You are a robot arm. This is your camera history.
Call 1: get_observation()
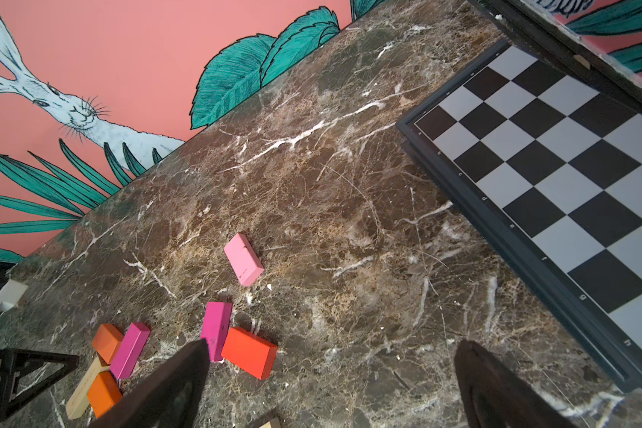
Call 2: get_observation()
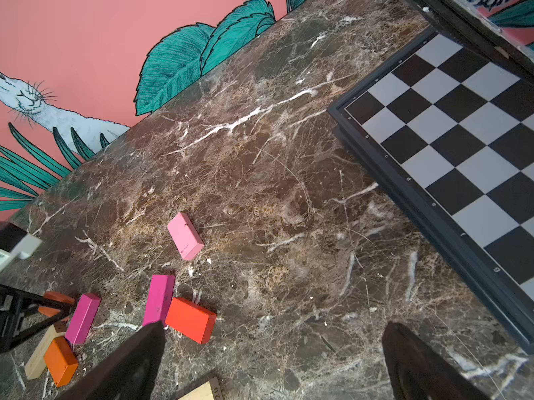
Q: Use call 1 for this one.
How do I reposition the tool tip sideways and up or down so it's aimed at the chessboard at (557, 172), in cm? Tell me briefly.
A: 17.0 cm to the right and 2.6 cm up.
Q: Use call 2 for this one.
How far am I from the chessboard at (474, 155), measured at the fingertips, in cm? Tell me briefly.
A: It's 20.3 cm.
